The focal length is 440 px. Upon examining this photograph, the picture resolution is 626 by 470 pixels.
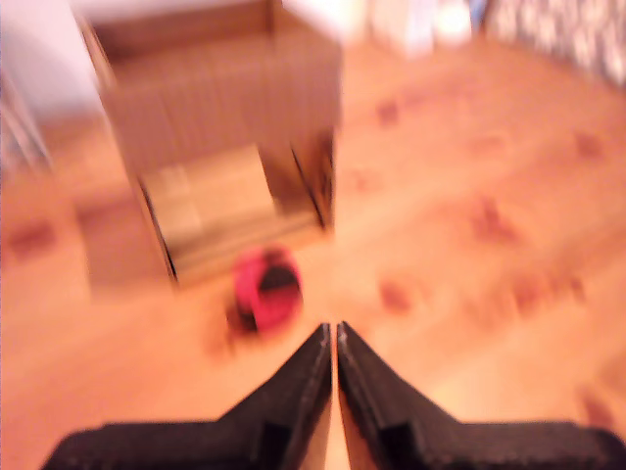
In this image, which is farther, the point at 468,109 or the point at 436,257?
the point at 468,109

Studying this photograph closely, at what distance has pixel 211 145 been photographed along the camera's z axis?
0.29 m

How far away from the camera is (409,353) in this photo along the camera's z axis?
1.127 feet

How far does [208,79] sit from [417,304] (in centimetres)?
24.5

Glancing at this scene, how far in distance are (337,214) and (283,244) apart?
0.277 feet

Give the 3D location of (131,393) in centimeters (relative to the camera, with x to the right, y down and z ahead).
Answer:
(-13.2, 11.5, 32.3)

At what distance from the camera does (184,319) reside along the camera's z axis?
14.67 inches

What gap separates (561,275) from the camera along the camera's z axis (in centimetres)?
40.4

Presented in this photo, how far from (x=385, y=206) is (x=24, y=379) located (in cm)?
36.3

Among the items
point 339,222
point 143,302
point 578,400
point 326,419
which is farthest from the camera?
point 339,222

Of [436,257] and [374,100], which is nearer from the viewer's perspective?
[436,257]

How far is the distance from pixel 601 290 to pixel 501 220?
0.11m

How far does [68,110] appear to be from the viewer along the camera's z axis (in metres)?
0.56

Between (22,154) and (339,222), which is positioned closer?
(339,222)

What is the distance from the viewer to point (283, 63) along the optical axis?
282 mm

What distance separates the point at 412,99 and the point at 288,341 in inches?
18.98

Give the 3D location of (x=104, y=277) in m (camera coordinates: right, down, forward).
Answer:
(-0.193, 0.039, 0.411)

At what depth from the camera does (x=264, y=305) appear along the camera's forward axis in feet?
1.08

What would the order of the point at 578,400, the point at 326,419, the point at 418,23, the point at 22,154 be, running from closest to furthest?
the point at 326,419, the point at 578,400, the point at 22,154, the point at 418,23

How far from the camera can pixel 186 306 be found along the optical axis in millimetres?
382

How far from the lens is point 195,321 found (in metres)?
0.37

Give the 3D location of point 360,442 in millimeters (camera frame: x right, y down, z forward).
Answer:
(9, 41, 87)

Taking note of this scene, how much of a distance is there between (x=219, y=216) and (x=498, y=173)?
33.5cm
